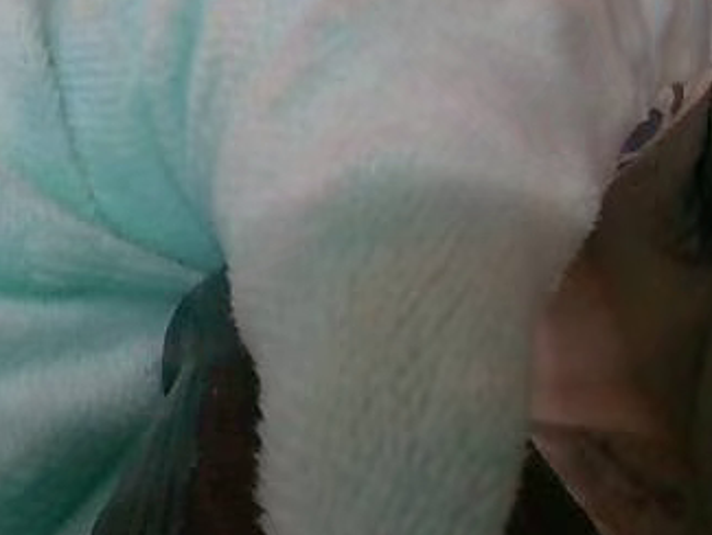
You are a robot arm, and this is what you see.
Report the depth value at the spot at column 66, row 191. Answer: Maybe 9.9 cm.
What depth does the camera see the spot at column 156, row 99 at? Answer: Maybe 9.3 cm.
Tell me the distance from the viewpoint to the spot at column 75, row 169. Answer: It's about 9.9 cm away.
